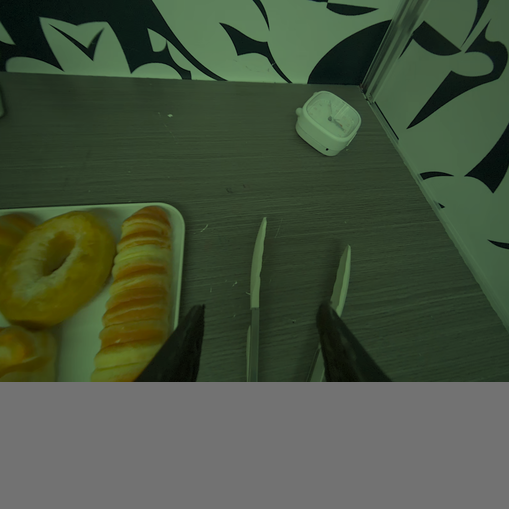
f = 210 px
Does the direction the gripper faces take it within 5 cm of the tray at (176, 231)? No
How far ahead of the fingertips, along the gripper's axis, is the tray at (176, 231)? 14.2 cm
